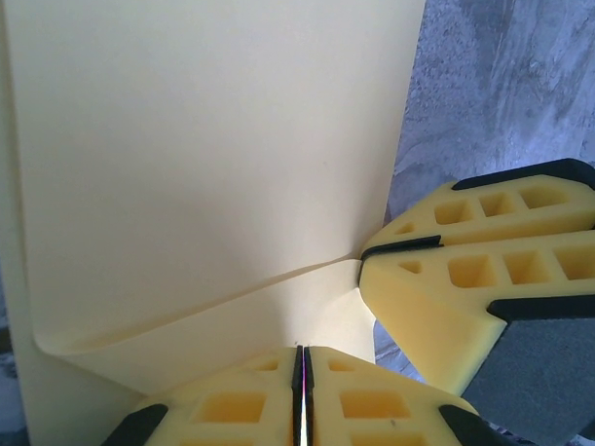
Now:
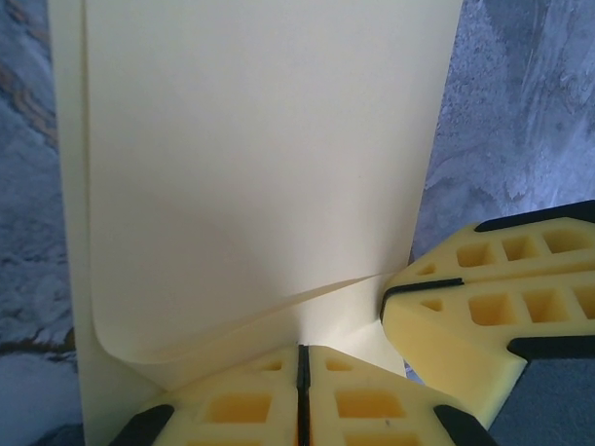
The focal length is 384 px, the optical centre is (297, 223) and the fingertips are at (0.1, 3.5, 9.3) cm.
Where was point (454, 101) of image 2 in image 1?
[423, 85]
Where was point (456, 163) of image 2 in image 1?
[425, 148]
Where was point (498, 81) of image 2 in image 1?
[467, 65]
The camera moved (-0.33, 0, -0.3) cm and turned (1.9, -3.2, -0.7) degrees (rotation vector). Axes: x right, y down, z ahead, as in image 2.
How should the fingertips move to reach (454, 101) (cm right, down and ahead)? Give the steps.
Match in image 1: (423, 85)
Lens distortion: small
Without the rotation = (423, 85) rotated by (-1.9, 3.2, 0.7) degrees = (447, 98)
Shift in x = 447 - 454 = -7 px, too small to triangulate
Estimated depth ≈ 11.8 cm
Right of the camera = (x - centre x) · depth / focal length = (454 - 297) · 11.8 / 384 = 4.8 cm
Down from the camera = (y - centre y) · depth / focal length = (101 - 223) · 11.8 / 384 = -3.7 cm
Offset = (right, down, depth) - fingertips = (4.8, -3.7, 11.8) - (0.1, 3.5, 9.3) = (4.7, -7.2, 2.5) cm
Is that point where the fingertips would close? no
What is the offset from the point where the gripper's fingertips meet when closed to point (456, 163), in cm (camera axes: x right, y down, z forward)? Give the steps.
Match in image 1: (425, 148)
Lens distortion: small
Without the rotation = (425, 148) rotated by (-1.9, 3.2, 0.7) degrees = (449, 161)
Shift in x = 449 - 456 = -7 px, too small to triangulate
Estimated depth ≈ 13.2 cm
Right of the camera = (x - centre x) · depth / focal length = (456 - 297) · 13.2 / 384 = 5.5 cm
Down from the camera = (y - centre y) · depth / focal length = (163 - 223) · 13.2 / 384 = -2.1 cm
Offset = (right, down, depth) - fingertips = (5.5, -2.1, 13.2) - (0.1, 3.5, 9.3) = (5.4, -5.6, 3.9) cm
Is that point where the fingertips would close? no
